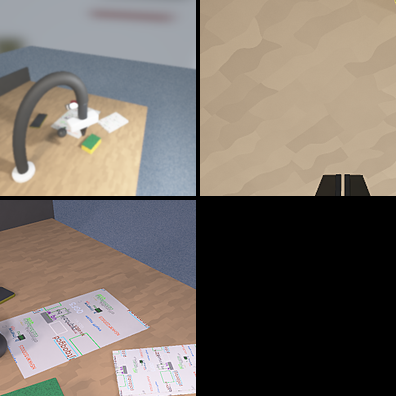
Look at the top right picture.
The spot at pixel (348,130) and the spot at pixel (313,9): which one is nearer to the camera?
spot at pixel (313,9)
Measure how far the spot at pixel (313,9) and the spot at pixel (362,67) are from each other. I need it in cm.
5.9
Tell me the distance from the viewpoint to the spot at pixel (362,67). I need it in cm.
27.9
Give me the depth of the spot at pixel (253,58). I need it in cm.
28.4
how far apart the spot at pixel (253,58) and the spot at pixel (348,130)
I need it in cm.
10.0
